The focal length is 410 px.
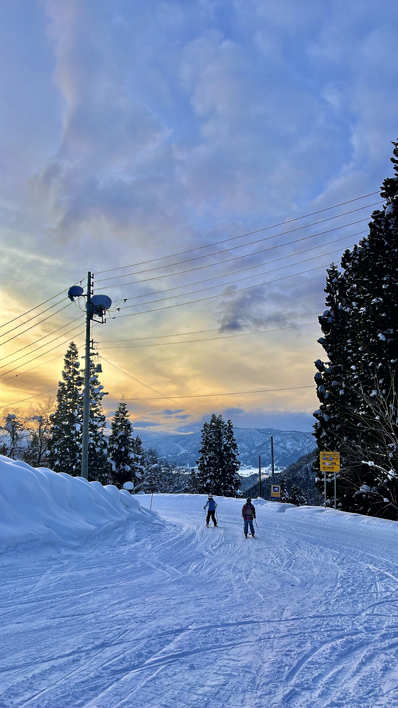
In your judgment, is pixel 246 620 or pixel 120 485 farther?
pixel 120 485

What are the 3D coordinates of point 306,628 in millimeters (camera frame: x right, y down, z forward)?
(1414, 3599, 5422)

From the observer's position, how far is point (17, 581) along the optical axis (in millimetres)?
7488

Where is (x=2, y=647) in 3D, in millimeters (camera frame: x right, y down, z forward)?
(-2224, 3317, 4672)

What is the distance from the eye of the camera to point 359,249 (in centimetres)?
3042

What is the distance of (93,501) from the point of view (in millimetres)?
13703

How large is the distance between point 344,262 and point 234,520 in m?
23.5

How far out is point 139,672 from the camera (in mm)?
4074

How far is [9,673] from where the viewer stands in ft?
13.2

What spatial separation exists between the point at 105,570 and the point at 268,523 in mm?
11992

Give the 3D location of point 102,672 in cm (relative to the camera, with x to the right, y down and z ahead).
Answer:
(-94, 313, 405)

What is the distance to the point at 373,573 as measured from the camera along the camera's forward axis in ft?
29.1

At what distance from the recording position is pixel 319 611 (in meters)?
6.16

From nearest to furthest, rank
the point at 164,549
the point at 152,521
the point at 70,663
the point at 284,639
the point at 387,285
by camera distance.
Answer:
the point at 70,663 < the point at 284,639 < the point at 164,549 < the point at 152,521 < the point at 387,285

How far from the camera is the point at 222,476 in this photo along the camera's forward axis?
52688 millimetres

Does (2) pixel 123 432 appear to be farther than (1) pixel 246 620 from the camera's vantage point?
Yes

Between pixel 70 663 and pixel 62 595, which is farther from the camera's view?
pixel 62 595

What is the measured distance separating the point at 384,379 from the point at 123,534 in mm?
15681

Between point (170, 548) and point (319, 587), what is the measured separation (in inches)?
210

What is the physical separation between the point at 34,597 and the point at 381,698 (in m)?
5.30

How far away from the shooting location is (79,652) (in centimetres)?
454

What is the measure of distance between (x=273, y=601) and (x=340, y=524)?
45.6ft

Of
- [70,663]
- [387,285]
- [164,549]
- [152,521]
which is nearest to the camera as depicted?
[70,663]
